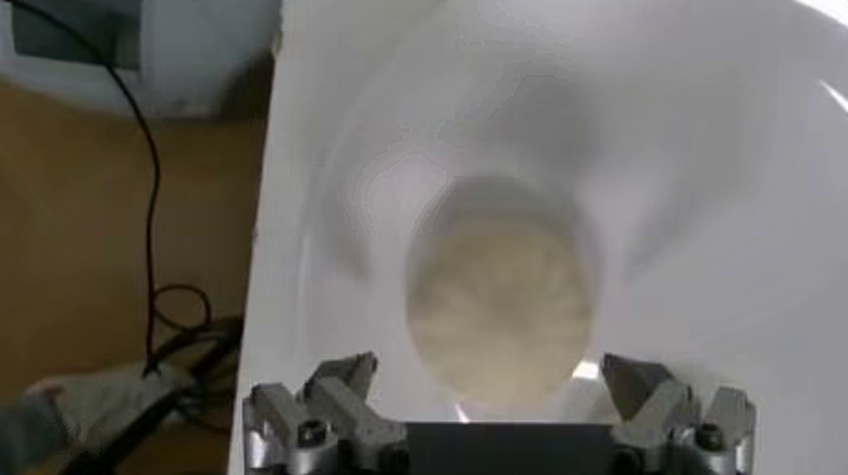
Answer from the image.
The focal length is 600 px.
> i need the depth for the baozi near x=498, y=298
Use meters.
Approximately 0.278 meters.
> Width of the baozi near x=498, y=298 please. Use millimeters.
I'd say 84 millimeters.
